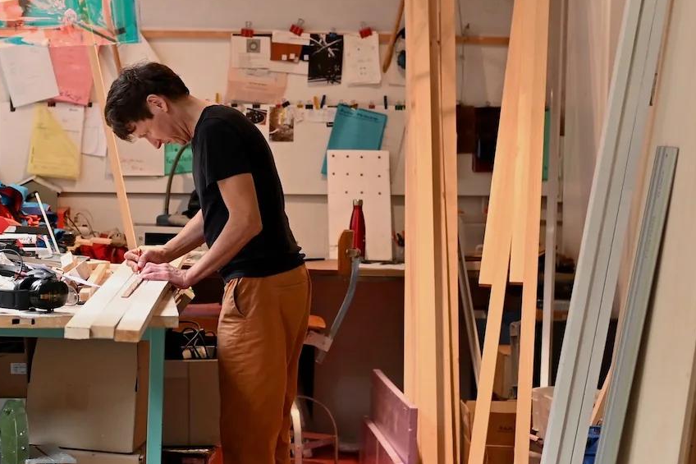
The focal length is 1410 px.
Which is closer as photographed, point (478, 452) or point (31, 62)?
point (478, 452)

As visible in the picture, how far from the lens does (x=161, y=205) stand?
20.5 feet

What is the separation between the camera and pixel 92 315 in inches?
143

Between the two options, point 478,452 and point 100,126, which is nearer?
point 478,452

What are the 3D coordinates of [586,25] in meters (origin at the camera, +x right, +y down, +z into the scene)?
(0.95, -0.83, 5.72)

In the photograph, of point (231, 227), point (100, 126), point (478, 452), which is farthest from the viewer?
point (100, 126)

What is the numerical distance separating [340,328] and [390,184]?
0.67m

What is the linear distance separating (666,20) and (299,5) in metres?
2.92

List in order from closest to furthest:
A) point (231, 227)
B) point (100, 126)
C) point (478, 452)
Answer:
point (231, 227), point (478, 452), point (100, 126)

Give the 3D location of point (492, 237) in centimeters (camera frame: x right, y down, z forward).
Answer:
(55, 2, 545)

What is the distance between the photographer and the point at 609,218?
351 centimetres

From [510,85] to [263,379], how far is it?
74.4 inches

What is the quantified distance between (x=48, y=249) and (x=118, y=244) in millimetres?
912

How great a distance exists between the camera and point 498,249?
17.7ft

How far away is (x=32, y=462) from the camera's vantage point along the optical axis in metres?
3.51

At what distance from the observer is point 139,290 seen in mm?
4192

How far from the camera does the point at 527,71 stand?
17.8 feet

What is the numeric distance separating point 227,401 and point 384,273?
68.9 inches

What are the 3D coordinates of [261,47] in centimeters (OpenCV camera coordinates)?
(-39, -82, 624)

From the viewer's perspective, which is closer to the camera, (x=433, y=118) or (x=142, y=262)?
(x=142, y=262)

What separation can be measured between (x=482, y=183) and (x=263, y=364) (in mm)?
2329

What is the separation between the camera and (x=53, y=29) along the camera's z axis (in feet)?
11.5

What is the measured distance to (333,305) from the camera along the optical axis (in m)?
6.32
